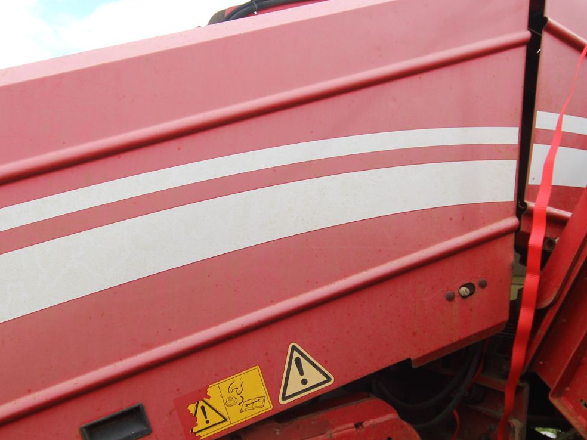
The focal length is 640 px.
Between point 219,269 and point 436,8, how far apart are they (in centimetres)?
96

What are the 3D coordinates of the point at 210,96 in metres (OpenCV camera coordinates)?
(-0.21, -0.31, 1.62)

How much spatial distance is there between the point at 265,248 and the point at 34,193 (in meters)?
0.58

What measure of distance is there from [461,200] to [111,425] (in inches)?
44.4

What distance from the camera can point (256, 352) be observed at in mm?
1646

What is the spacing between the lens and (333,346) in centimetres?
173

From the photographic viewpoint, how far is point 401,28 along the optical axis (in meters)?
1.81

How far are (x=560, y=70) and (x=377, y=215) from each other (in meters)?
0.78

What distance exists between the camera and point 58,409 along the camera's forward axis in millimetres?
1467

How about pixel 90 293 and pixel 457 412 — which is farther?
pixel 457 412

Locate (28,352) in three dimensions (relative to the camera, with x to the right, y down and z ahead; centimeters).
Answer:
(-61, 30, 144)

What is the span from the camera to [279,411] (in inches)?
66.7

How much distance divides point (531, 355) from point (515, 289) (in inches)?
8.0

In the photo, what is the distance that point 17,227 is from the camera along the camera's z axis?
1451mm

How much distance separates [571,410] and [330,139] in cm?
101

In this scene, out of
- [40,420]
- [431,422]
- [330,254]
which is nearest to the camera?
[40,420]

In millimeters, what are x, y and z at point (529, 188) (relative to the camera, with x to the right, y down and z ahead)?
(699, -93, 1963)

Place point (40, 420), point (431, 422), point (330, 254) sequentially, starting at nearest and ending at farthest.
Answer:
point (40, 420), point (330, 254), point (431, 422)

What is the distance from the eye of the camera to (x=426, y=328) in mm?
1836

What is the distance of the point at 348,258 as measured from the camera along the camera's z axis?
1738mm

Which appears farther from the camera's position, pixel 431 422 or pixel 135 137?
pixel 431 422

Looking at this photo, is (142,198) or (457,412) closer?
(142,198)

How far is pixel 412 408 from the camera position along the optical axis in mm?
2238
